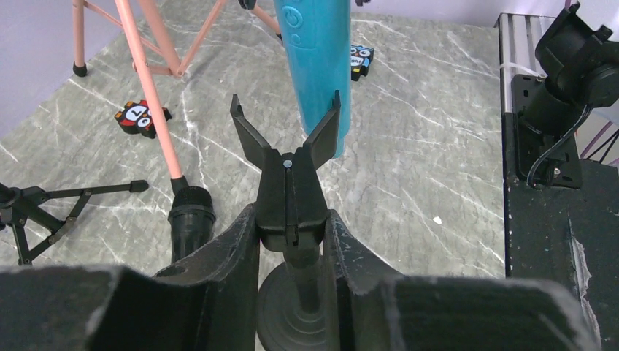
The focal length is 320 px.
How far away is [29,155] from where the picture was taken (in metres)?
0.449

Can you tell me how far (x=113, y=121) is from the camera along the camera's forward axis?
480 mm

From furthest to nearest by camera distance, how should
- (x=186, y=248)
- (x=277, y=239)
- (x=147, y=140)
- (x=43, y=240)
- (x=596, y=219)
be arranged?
(x=147, y=140), (x=43, y=240), (x=596, y=219), (x=186, y=248), (x=277, y=239)

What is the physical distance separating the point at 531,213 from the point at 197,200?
1.235ft

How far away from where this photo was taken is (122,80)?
535mm

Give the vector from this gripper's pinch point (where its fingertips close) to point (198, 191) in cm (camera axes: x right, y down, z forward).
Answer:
(-11.7, -0.2, 20.3)

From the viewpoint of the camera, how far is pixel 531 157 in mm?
393

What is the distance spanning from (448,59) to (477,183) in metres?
0.249

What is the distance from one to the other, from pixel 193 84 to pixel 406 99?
0.344 m

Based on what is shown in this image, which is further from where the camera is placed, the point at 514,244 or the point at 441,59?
the point at 441,59

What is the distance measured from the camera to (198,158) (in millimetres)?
432

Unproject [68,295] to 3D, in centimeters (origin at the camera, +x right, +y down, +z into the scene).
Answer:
(-2.5, 1.2, 3.3)

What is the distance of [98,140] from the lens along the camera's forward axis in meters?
0.458

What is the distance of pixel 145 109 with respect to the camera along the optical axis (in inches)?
18.31

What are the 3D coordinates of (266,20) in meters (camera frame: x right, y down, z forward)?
(-0.070, -0.261, 0.523)

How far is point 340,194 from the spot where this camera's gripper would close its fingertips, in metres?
0.242

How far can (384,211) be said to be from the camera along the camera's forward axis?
14.62 inches

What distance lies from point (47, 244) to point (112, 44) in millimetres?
428

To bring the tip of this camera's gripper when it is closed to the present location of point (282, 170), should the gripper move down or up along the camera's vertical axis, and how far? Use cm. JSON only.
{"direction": "up", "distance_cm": 2.0}

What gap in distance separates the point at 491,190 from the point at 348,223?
0.593ft

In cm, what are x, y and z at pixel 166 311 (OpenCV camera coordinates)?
(-1.4, 1.4, 3.2)

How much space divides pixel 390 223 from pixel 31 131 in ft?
1.781

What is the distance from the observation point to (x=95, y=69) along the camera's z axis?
21.87 inches

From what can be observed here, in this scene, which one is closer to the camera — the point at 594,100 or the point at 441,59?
the point at 594,100

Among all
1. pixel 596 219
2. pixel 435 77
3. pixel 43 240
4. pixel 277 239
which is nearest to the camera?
pixel 277 239

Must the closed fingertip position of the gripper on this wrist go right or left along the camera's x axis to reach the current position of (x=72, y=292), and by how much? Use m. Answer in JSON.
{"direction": "left", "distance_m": 0.019}
